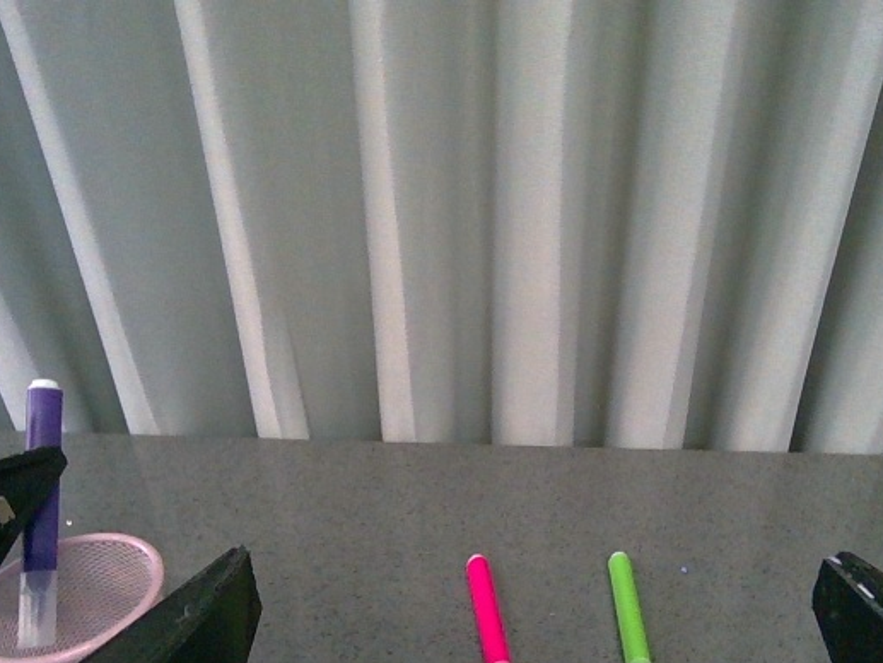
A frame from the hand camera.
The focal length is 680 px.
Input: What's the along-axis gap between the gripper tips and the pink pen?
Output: 252 millimeters
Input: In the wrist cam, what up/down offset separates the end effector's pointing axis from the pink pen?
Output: down: 260 millimeters
